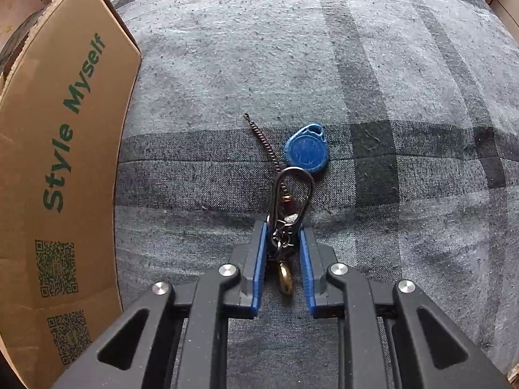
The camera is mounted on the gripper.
[request] To grasp the blue tag near (307, 150), what opening width is needed? Roughly is fine.
[reply] 3 cm
[request] Guess how far the blue tag near (307, 150) is from the lens. Roughly is fine.
[reply] 13 cm
